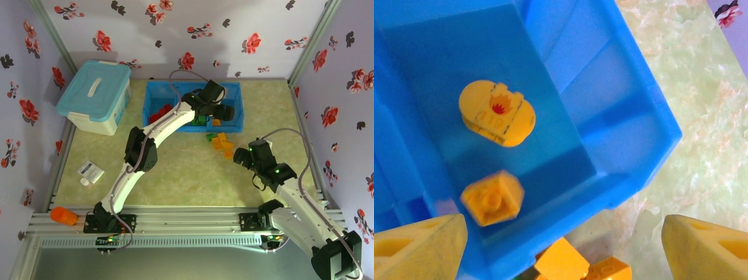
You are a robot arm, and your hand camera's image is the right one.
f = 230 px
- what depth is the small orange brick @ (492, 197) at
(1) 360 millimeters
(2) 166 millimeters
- (2)
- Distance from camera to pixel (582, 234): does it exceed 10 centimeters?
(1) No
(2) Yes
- (2)
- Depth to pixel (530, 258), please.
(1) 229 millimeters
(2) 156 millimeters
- (2)
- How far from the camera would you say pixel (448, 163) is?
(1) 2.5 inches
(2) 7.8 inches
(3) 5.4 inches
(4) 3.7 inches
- (2)
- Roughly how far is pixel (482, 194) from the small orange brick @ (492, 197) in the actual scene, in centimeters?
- 0.8 centimeters
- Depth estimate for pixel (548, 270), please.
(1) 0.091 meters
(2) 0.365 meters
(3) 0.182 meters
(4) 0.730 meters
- (3)
